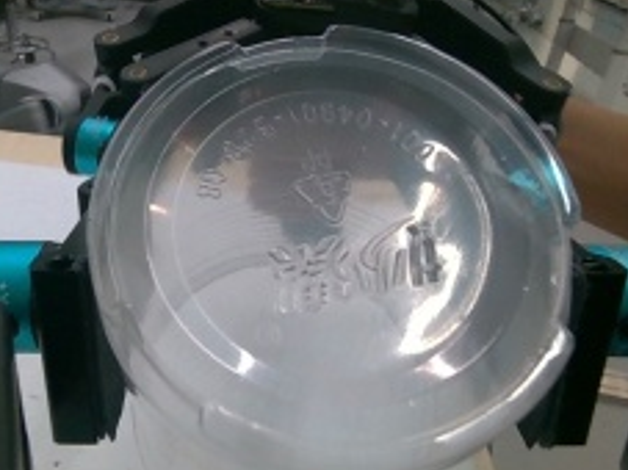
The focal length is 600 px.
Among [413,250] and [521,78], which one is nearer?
[413,250]

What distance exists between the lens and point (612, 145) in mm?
292

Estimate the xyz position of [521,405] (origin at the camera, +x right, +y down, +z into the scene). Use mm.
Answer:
(24, 20, 76)

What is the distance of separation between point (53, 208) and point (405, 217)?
440 mm

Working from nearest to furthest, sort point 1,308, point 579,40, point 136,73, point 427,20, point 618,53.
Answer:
1. point 1,308
2. point 136,73
3. point 427,20
4. point 618,53
5. point 579,40

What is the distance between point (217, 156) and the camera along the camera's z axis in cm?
8.4

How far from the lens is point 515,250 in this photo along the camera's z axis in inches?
3.29

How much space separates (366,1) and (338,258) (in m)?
0.124

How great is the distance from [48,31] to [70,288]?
3729 millimetres

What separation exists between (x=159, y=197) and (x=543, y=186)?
0.053 m

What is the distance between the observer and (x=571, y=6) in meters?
3.554

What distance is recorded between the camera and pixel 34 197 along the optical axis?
0.474m

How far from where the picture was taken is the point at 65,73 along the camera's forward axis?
194.8 centimetres

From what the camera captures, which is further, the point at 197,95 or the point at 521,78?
the point at 521,78

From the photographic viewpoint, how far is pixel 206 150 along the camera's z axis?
0.274 feet

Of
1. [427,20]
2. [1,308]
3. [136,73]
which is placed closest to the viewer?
[1,308]

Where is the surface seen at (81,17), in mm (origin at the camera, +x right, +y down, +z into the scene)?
(-1506, -1410, 3688)

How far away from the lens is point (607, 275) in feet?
0.291

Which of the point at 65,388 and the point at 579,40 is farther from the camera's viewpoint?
the point at 579,40

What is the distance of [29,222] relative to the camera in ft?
1.443

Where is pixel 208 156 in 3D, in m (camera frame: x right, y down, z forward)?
(-0.015, -0.011, 0.084)

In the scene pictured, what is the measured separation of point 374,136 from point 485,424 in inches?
1.58
